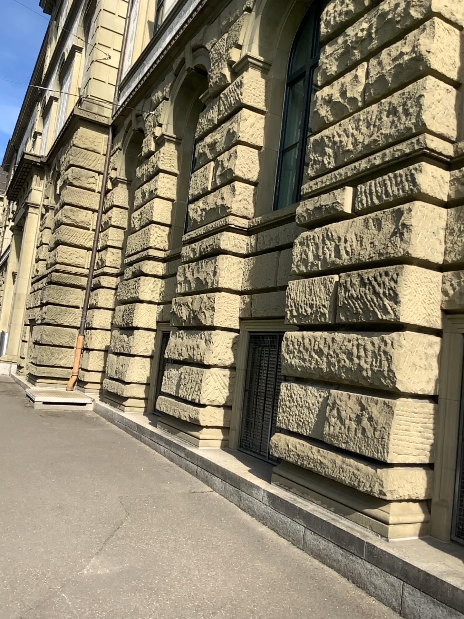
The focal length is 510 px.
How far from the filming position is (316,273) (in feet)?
15.8

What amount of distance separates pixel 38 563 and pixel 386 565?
7.52 feet

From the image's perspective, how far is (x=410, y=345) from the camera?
153 inches

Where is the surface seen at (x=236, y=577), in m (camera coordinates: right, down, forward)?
(0.04, 1.88, 3.52)

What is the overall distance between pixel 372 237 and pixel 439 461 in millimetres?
1832

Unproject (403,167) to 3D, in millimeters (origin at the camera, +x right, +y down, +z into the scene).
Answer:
(1421, -1120, 4238)

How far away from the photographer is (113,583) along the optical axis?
329cm

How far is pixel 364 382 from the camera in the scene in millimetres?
4066

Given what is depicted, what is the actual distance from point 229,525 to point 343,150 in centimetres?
356

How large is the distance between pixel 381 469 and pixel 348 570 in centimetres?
76

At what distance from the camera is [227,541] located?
4.09 m

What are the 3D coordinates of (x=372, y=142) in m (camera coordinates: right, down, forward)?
(1.25, -1.42, 4.55)

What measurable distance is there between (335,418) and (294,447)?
698 millimetres

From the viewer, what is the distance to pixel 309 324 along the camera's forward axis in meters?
4.80

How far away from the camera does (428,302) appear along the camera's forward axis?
3928mm

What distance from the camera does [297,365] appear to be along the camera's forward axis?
16.1 feet

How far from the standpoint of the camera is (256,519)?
14.9 feet
